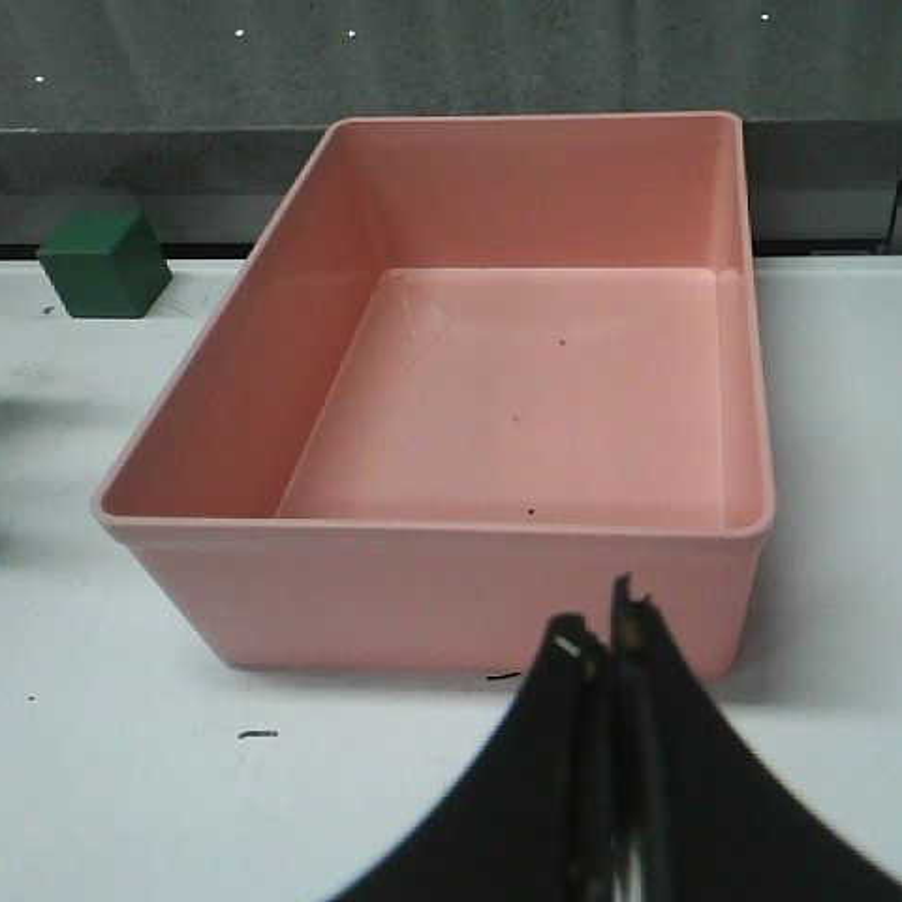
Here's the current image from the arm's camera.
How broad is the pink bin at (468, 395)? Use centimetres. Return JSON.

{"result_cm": 23.3}

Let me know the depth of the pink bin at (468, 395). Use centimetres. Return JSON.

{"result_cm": 50.5}

